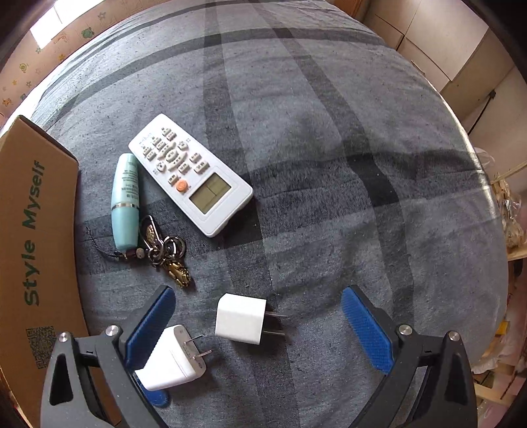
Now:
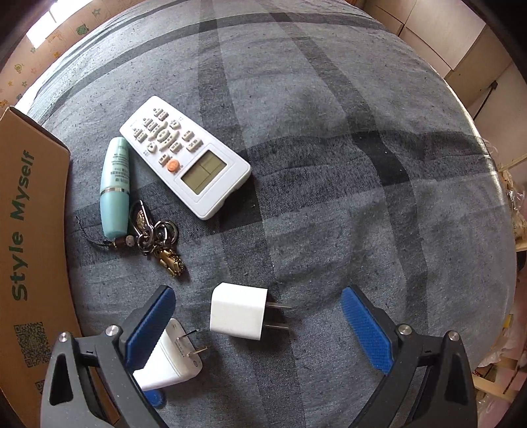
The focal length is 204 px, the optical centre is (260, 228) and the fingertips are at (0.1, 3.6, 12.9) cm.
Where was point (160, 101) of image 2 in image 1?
[167, 120]
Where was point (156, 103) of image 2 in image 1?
[164, 122]
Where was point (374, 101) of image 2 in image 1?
[370, 123]
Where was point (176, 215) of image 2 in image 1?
[184, 231]
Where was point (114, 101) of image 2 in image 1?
[122, 114]
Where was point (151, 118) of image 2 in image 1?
[159, 137]
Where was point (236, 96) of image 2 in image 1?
[240, 118]
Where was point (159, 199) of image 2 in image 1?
[167, 215]
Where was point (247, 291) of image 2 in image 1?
[248, 301]
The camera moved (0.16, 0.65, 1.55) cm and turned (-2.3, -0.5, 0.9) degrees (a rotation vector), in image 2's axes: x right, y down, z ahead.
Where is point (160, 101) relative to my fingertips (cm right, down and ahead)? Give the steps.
Same point in image 1: (167, 120)
Lens distortion: too large to triangulate
Depth by eye ≈ 13.6 cm
Right of the camera ≈ -8.6 cm
Down from the camera ≈ -11.0 cm
Offset = (right, down, depth) - fingertips = (-8.6, -11.0, 13.6) - (0.1, 3.6, 12.9) = (-8.7, -14.6, 0.7) cm
Between the fingers? no
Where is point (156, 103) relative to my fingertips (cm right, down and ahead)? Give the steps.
Same point in image 1: (164, 122)
Lens distortion: too large to triangulate
Depth by eye ≈ 13.7 cm
Right of the camera ≈ -9.1 cm
Down from the camera ≈ -11.0 cm
Offset = (right, down, depth) - fingertips = (-9.1, -11.0, 13.7) - (0.1, 3.6, 12.9) = (-9.2, -14.6, 0.8) cm
Between the fingers? no
